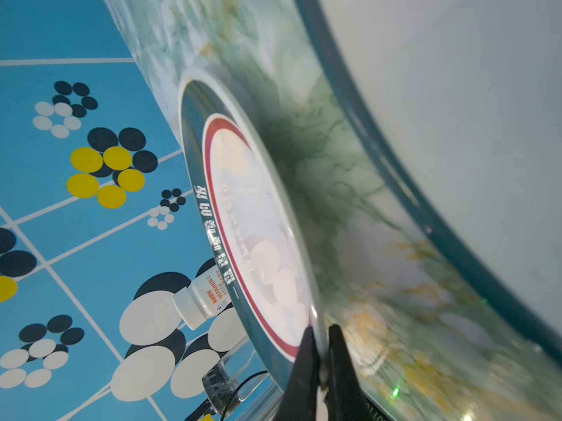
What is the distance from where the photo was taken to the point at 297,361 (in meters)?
0.074

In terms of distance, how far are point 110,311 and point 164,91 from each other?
0.292m

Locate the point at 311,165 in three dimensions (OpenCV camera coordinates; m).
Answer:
(0.013, -0.017, 0.091)

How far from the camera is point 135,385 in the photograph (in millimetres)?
396

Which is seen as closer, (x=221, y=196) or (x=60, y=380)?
(x=221, y=196)

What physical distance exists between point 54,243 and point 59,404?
196 millimetres

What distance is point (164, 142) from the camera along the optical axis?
0.360 metres

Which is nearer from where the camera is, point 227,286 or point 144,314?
point 227,286

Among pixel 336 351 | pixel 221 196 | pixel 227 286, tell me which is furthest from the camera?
pixel 227 286

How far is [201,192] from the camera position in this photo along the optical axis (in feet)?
0.694

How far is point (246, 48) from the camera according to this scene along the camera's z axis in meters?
0.090

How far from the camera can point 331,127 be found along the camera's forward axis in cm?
7.1

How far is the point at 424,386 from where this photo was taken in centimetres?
10.1

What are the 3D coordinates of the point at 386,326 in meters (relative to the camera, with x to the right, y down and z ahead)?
(0.049, 0.050, 0.103)

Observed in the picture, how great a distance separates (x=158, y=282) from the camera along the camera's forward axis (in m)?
0.388

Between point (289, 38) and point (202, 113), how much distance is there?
0.268 ft

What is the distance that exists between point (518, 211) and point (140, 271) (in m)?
0.420

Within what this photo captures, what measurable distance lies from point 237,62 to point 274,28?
0.032 metres

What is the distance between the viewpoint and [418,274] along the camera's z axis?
7.0 cm

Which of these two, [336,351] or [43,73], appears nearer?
[336,351]

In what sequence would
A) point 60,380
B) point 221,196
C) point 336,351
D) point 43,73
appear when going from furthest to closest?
point 60,380 > point 43,73 > point 221,196 > point 336,351

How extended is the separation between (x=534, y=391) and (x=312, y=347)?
0.204 feet

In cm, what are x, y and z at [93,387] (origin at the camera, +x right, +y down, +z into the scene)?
(-24.6, 22.2, 37.0)
